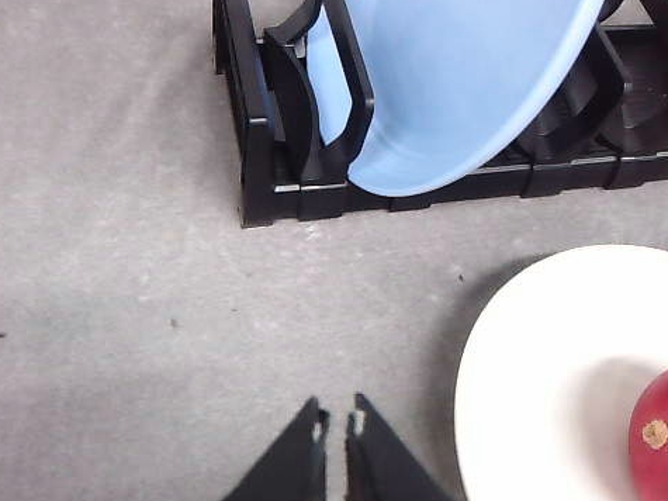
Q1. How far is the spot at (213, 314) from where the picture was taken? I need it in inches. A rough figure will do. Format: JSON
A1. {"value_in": 12}

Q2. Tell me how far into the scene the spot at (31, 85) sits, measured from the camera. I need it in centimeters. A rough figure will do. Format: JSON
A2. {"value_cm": 35}

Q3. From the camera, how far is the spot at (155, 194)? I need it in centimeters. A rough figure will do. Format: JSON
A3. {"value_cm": 33}

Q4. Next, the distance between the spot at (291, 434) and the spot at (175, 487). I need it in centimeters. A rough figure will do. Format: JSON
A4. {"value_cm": 18}

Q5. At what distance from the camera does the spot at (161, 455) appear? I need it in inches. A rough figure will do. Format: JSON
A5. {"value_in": 10}

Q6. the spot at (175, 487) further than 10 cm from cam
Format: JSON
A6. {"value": true}

